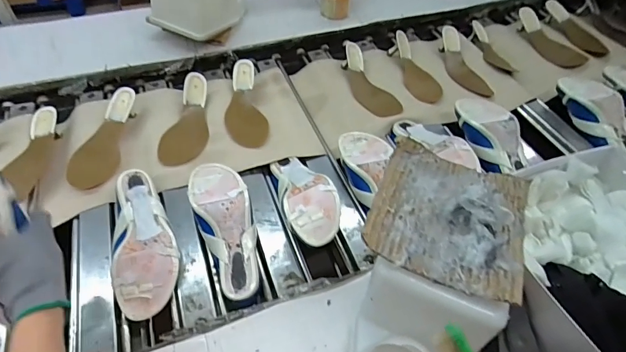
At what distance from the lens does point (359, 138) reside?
69.8cm

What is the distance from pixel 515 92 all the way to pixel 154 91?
842 millimetres

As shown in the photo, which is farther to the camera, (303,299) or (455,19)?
(455,19)

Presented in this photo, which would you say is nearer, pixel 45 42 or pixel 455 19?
pixel 45 42

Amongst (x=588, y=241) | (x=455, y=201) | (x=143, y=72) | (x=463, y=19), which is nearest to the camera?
(x=455, y=201)

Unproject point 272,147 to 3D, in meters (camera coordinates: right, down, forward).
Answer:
(-0.081, -0.057, 0.755)

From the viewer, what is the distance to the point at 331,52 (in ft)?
3.34

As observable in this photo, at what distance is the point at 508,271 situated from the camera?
1.188 feet

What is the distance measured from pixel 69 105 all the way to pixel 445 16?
3.291 feet

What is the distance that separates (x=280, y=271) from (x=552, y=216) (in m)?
0.42

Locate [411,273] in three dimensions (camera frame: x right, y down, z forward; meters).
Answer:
(0.095, 0.094, 0.370)

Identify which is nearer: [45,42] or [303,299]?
[303,299]

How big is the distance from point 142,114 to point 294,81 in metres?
0.36

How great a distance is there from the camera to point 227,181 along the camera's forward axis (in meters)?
0.61

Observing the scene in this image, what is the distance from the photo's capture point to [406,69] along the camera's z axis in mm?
945

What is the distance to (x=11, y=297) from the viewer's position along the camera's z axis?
0.35 metres

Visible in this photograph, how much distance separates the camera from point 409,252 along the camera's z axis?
381 mm

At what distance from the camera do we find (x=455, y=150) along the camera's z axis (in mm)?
664

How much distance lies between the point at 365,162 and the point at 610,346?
0.39m

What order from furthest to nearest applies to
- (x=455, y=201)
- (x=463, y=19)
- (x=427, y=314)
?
1. (x=463, y=19)
2. (x=455, y=201)
3. (x=427, y=314)

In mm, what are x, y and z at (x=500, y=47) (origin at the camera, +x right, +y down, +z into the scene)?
(553, -377, 1124)

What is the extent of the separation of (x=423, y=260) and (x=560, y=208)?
32.5 centimetres

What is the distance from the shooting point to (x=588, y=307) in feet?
1.33
